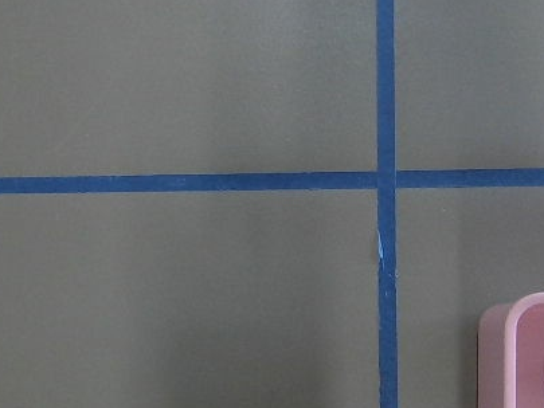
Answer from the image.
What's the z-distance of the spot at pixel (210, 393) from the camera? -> 349 mm from the camera.
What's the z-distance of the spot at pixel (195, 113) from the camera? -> 367 mm from the camera.
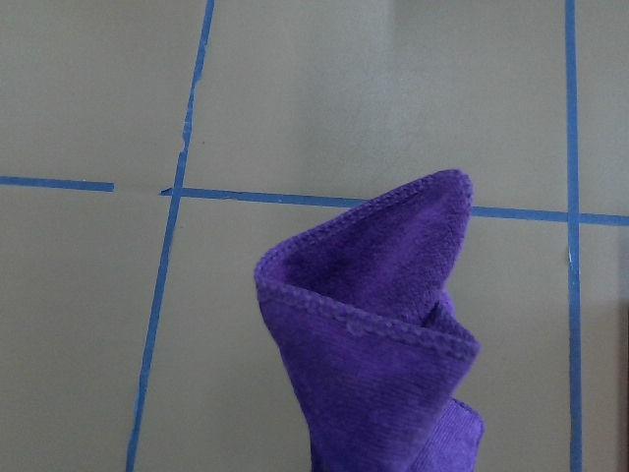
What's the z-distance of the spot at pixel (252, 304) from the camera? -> 448 mm from the camera.
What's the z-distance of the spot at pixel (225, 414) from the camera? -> 429 mm from the camera.
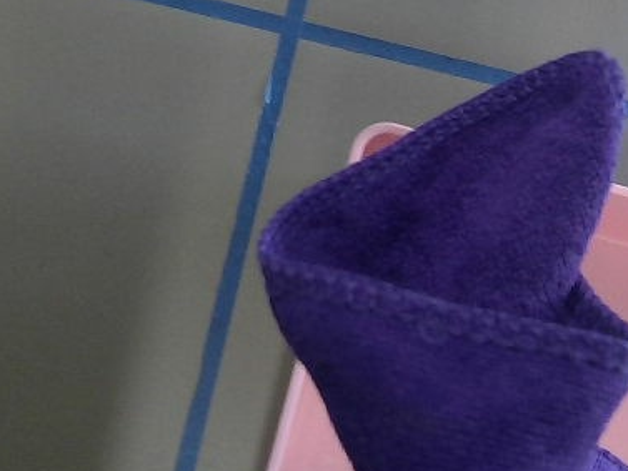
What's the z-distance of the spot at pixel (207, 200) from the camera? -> 411 mm from the camera.
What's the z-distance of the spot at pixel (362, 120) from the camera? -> 416 mm from the camera.
